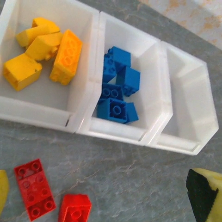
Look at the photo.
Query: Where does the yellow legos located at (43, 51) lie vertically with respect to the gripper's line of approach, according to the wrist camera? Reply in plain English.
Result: Measured in the wrist cam image, the yellow legos located at (43, 51)'s vertical distance from the end effector's aim line is 0.038 m up.
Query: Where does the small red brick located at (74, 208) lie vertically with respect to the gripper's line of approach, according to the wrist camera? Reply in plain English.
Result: Measured in the wrist cam image, the small red brick located at (74, 208)'s vertical distance from the end effector's aim line is 0.129 m down.
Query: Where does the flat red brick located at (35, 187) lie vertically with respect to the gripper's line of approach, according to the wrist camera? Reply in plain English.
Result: Measured in the wrist cam image, the flat red brick located at (35, 187)'s vertical distance from the end effector's aim line is 0.103 m down.
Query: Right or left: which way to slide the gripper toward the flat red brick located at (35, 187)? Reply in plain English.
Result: Relative to the end effector, the flat red brick located at (35, 187) falls on the left.
